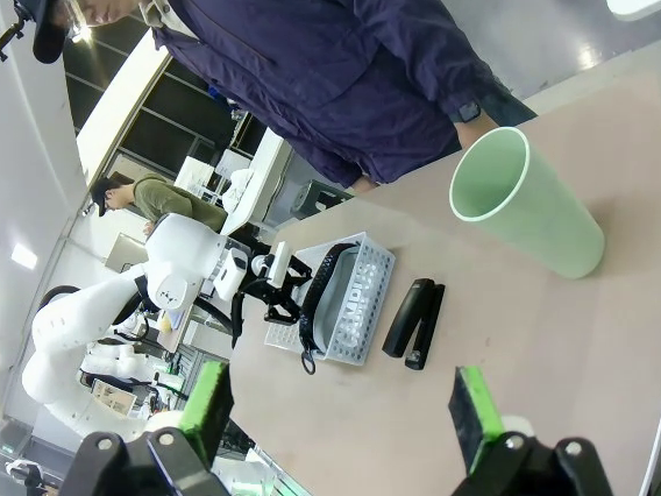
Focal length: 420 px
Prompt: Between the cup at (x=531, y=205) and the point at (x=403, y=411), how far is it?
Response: 33.6 centimeters

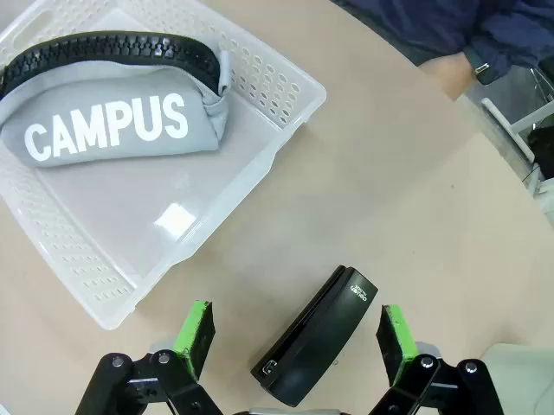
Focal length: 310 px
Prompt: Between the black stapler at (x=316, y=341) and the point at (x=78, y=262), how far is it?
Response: 17.7 centimeters

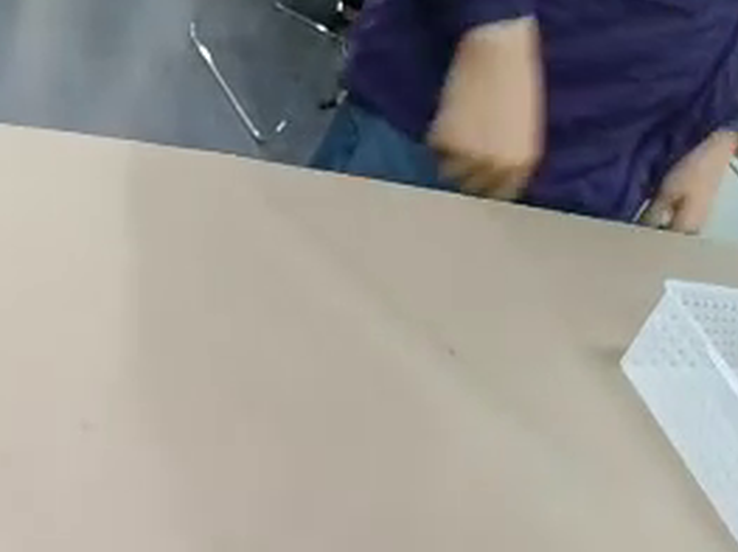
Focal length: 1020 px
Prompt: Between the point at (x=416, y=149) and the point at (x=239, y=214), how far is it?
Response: 28.2 centimeters

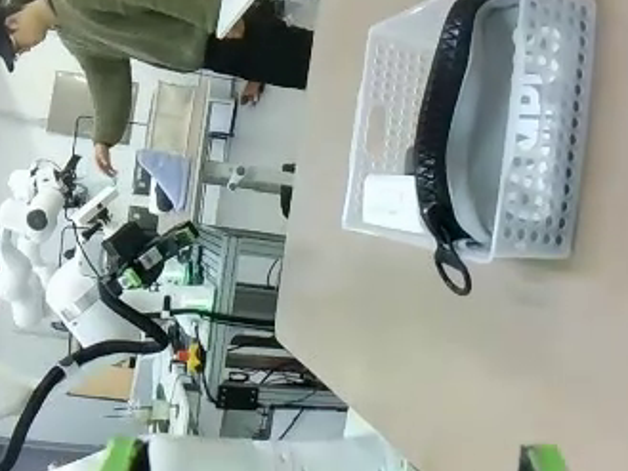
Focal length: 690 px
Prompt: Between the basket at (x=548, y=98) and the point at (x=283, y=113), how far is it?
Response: 416.2 centimeters

